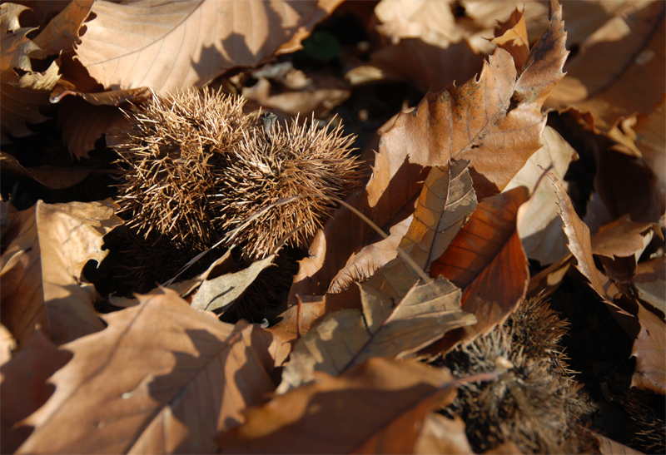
camera-to-spiky seed husk at column 229, row 174 distance: 19 cm
camera depth of the dried leaf at column 375, row 330: 16 cm
object length the spiky seed husk at column 229, row 174: 9 cm
